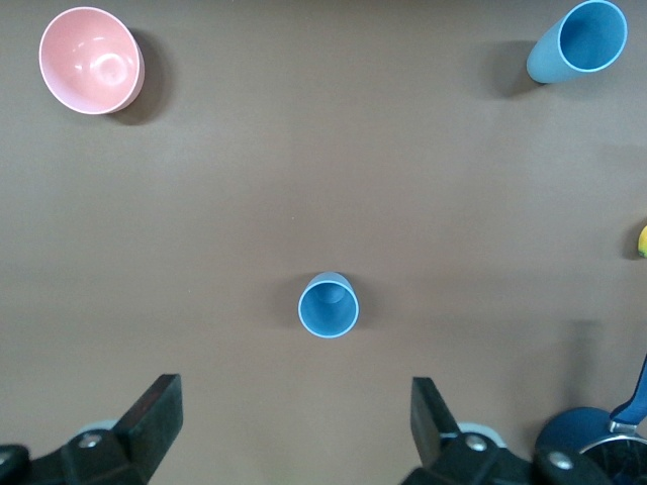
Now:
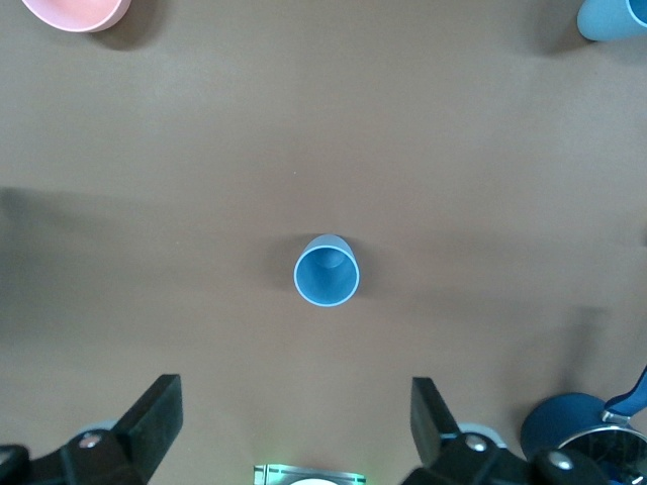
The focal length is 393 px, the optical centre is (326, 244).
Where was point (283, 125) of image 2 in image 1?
[279, 177]
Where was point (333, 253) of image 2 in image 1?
[333, 288]
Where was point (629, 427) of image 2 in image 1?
[637, 436]
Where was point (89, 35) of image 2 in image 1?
[107, 116]
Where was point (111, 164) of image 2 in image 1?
[127, 224]
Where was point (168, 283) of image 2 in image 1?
[182, 330]
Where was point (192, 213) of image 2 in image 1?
[202, 263]
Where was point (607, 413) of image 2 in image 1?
[613, 424]
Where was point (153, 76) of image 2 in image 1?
[162, 144]
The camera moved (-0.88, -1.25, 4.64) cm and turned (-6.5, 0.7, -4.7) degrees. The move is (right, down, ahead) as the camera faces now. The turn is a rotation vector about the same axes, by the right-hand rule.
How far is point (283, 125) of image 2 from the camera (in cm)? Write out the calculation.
Same point in image 1: (279, 177)
Lens distortion: small
With the camera's turn undone = (279, 177) rotated by (6.5, -0.7, 4.7) degrees = (280, 126)
Parallax in x = 280 - 283 = -3 px, too small to triangulate
Estimated depth ≈ 52.4 cm
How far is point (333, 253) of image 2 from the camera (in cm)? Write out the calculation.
Same point in image 1: (333, 288)
Lens distortion: small
With the camera's turn undone = (333, 288) rotated by (6.5, -0.7, 4.7) degrees = (326, 244)
Parallax in y = 244 - 253 = -9 px, too small to triangulate
Estimated depth ≈ 56.4 cm
